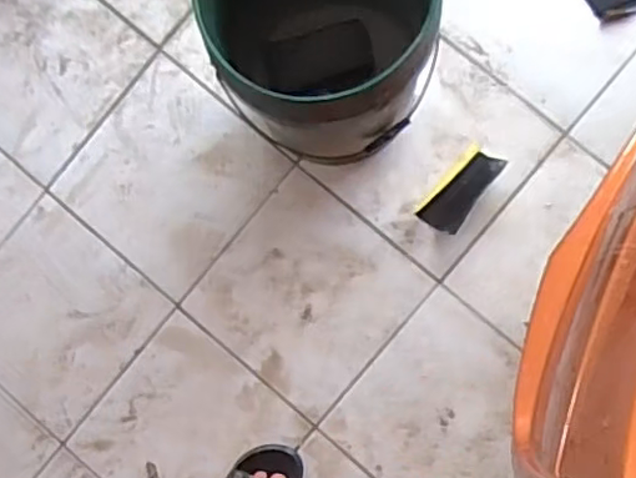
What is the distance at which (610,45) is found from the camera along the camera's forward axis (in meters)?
1.179

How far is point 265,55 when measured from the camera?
1059 mm

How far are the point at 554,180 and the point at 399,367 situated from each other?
37.6 cm

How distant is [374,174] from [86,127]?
1.615 feet

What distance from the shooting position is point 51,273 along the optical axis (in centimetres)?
122.7

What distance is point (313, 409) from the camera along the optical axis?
1134mm

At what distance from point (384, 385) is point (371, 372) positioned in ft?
0.097

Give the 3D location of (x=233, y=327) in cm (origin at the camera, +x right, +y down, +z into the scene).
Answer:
(-13.6, 14.7, 116.5)

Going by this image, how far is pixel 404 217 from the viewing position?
45.96 inches

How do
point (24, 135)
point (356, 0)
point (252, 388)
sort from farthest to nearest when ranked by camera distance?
point (24, 135) → point (252, 388) → point (356, 0)

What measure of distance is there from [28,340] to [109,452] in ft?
0.770

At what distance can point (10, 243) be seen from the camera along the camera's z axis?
1.246 meters

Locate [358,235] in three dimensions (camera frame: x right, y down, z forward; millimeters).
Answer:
(65, 0, 1173)

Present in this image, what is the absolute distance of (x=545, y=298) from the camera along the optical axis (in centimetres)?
74.4

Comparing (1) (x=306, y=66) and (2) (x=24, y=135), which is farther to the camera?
(2) (x=24, y=135)

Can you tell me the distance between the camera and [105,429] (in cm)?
117.2

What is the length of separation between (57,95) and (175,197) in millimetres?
273

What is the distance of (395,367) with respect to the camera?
3.732 ft

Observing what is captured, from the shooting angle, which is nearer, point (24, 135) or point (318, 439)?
point (318, 439)

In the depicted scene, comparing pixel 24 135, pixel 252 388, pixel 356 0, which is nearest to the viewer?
pixel 356 0

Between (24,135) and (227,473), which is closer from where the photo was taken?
(227,473)

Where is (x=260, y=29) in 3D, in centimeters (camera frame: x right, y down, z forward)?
(-7.7, -27.1, 102.7)

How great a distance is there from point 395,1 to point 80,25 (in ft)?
1.876
